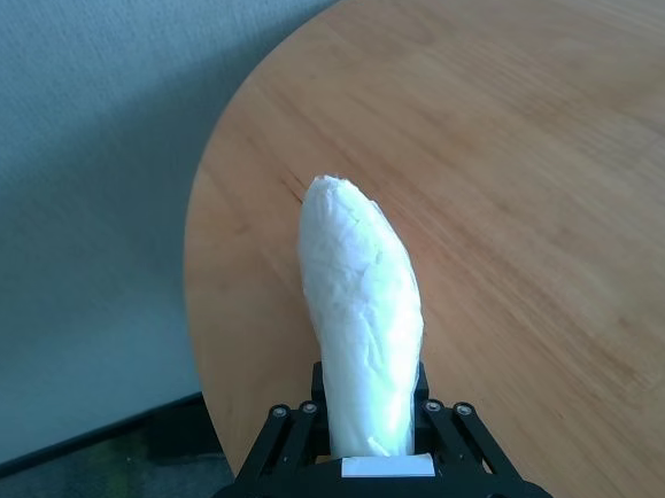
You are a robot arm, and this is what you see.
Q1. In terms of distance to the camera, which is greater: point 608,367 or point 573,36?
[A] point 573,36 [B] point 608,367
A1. [A] point 573,36

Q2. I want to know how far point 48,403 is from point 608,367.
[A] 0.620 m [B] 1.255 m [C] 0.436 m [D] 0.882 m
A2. [D] 0.882 m

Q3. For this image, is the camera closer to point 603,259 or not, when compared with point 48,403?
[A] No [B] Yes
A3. [B] Yes

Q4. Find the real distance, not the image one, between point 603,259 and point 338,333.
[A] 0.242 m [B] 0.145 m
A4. [B] 0.145 m

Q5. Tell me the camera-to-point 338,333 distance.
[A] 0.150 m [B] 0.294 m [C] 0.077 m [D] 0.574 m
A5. [A] 0.150 m

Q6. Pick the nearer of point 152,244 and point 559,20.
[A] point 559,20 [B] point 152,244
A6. [A] point 559,20

